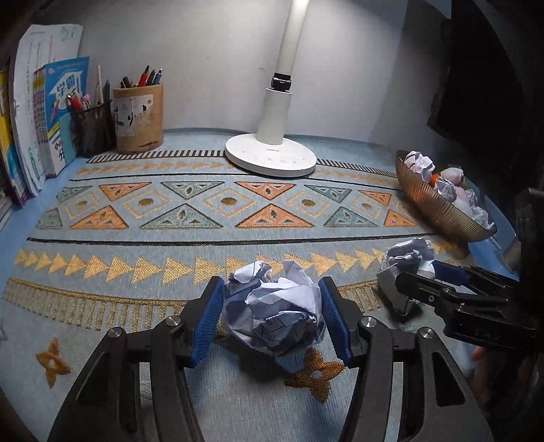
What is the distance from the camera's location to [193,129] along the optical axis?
378mm

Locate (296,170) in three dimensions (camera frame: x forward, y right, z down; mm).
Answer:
(296, 39, -82)

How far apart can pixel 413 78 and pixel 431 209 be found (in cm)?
39.2

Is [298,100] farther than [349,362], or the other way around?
[298,100]

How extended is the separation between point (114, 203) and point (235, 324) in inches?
8.31

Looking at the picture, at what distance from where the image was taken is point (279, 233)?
8.38 inches

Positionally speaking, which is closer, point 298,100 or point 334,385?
point 334,385

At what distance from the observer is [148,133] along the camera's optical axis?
28.9cm

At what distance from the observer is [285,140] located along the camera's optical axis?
387 millimetres

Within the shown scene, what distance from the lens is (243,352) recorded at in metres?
0.12

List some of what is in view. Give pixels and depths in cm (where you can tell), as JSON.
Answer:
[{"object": "white desk lamp", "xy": [272, 153], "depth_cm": 32.6}, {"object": "black mesh pen cup", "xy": [94, 128]}, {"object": "tan cylindrical pen holder", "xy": [138, 117], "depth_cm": 25.7}, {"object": "patterned blue woven cloth", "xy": [143, 238], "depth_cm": 17.4}]

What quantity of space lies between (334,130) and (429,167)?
241mm

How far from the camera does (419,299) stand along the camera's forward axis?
0.12 m

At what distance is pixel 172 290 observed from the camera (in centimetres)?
14.4

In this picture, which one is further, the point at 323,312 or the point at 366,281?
the point at 366,281

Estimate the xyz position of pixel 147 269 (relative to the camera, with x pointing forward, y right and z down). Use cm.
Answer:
(15.1, -10.2, 3.5)

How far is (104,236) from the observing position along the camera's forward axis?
162 millimetres

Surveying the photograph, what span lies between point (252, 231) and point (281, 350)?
127 mm
